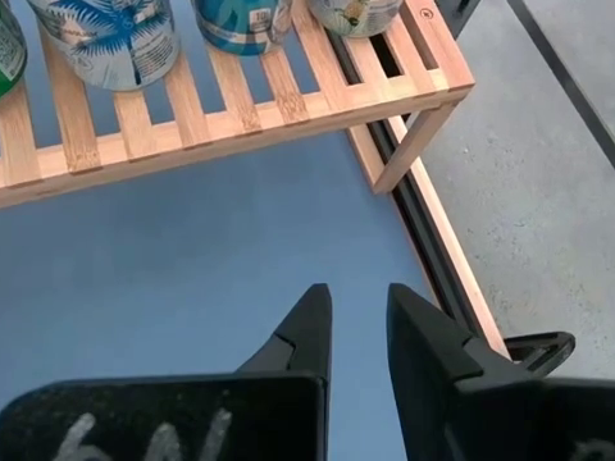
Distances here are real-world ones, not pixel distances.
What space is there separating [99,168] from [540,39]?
6.600 feet

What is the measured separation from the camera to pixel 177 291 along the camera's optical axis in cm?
35.0

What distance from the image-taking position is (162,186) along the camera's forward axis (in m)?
0.382

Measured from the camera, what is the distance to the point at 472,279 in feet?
1.231

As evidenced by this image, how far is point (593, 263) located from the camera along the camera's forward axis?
4.432 ft

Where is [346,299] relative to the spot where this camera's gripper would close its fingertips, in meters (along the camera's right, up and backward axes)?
(0.020, -0.042, -0.259)

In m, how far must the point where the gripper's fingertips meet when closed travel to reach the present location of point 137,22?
0.158

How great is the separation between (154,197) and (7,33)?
20.0cm

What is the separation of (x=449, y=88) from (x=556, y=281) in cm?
131.1

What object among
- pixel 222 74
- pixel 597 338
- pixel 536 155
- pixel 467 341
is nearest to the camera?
pixel 467 341

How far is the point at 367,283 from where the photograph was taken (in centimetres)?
37.5

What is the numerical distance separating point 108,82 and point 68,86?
2.6cm

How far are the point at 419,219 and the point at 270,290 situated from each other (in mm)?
155

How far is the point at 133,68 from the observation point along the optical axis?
0.200 meters

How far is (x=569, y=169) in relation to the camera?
4.846 ft

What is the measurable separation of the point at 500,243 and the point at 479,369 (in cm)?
141.4

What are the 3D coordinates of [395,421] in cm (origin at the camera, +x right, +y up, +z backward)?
(7.3, -15.9, -33.6)

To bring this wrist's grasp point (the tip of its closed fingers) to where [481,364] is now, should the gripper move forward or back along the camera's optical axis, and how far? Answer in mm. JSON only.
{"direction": "back", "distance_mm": 46}

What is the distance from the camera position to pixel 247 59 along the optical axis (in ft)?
0.789

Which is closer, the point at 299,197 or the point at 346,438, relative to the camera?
the point at 346,438

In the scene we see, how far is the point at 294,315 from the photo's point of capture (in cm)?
8.4

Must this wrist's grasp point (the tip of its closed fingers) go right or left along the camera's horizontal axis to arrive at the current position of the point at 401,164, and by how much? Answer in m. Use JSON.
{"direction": "right", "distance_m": 0.068}

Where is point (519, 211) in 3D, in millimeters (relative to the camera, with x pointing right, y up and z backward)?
(732, 64, -1387)

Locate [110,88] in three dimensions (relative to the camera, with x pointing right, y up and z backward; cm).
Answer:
(-9.9, 7.1, -21.2)

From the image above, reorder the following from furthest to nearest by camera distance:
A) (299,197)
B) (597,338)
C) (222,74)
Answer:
1. (597,338)
2. (299,197)
3. (222,74)

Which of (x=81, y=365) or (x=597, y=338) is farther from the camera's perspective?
(x=597, y=338)
